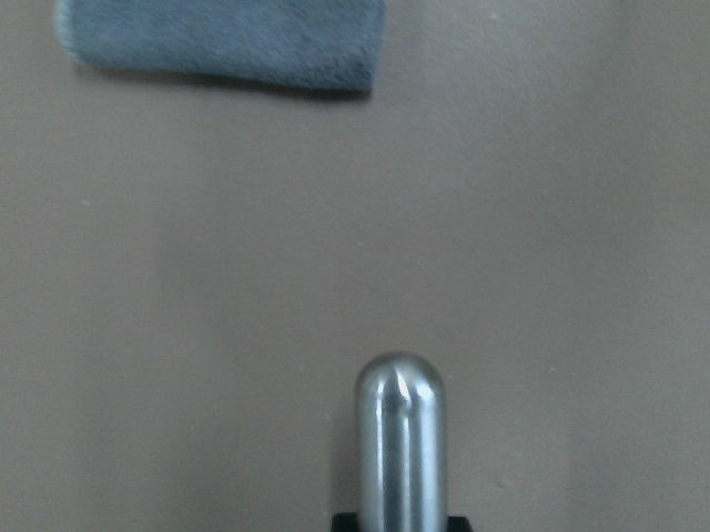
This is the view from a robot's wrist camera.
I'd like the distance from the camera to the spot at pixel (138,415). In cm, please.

22.8 centimeters

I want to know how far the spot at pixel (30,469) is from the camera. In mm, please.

233 millimeters

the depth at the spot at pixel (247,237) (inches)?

8.8 inches

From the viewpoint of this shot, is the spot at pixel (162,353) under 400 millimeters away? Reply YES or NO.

YES

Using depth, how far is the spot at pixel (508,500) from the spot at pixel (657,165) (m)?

0.151 meters

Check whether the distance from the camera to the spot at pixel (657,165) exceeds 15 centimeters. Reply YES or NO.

YES

